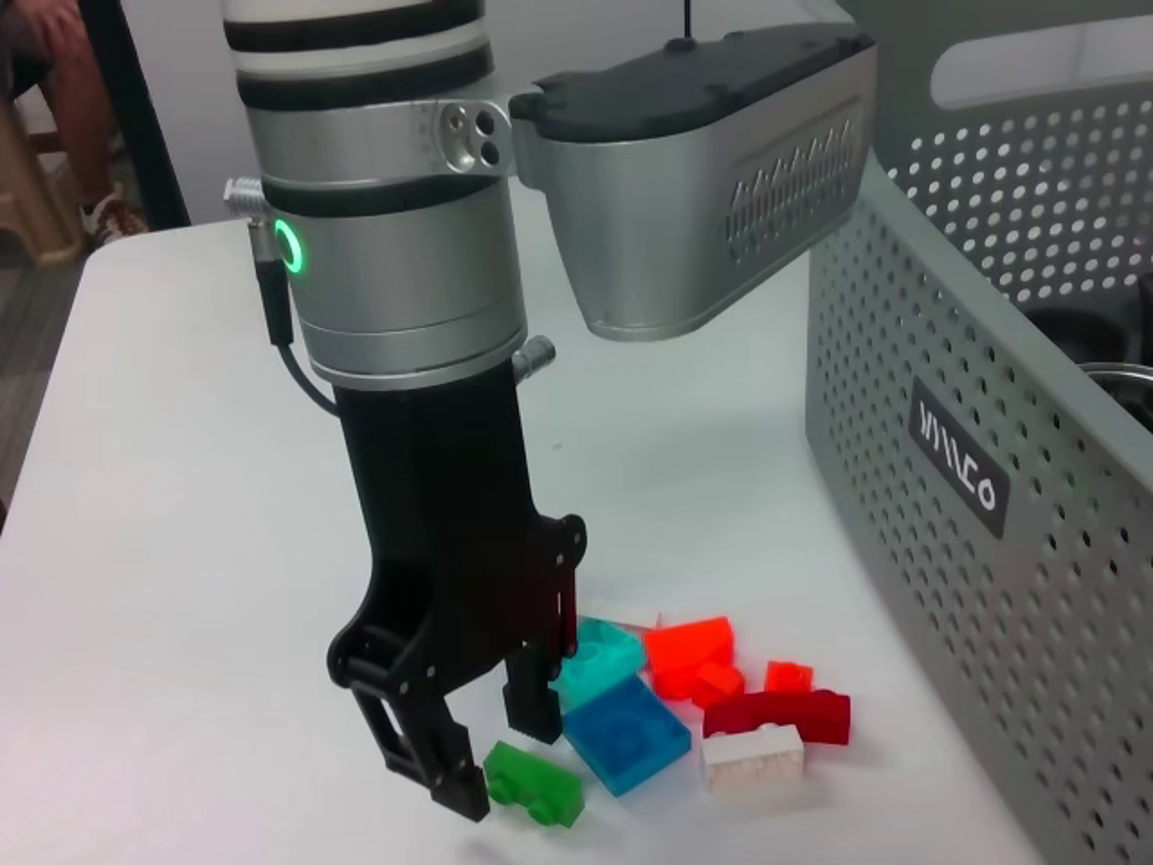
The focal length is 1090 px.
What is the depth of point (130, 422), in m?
0.544
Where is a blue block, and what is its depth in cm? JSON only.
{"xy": [622, 730], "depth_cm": 36.4}
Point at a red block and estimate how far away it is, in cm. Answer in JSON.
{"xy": [818, 712], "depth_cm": 36.1}
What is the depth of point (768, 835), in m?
0.343
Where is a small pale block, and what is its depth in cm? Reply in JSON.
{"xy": [766, 755], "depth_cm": 35.2}
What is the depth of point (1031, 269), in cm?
49.1
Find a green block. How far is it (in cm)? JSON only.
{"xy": [526, 783], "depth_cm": 34.9}
